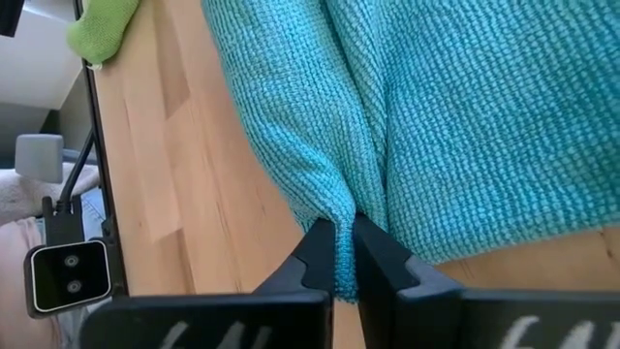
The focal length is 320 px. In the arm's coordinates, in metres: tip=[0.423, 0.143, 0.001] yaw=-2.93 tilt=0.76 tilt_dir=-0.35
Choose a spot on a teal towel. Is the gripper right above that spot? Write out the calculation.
Teal towel: pixel (429, 108)
Going straight down, the gripper lands at: (354, 227)
Gap right in the image ≈ 0.028 m
Gap up in the image ≈ 0.039 m
Image right, in the arm's axes = (cos(yaw), sin(yaw)) = (cos(-2.93), sin(-2.93)) = (-0.978, -0.210)
Image up, in the arm's axes = (-sin(yaw), cos(yaw)) = (0.210, -0.978)
Move = gap right · image right + gap up · image up = 0.028 · (-0.978, -0.210) + 0.039 · (0.210, -0.978) = (-0.019, -0.044) m
New position = tip + move = (0.423, 0.143) + (-0.019, -0.044) = (0.404, 0.099) m
Distance to move = √((-0.019)² + (-0.044)²) = 0.048 m
Lined up (within 0.02 m)? 0.048 ≥ 0.02, so no
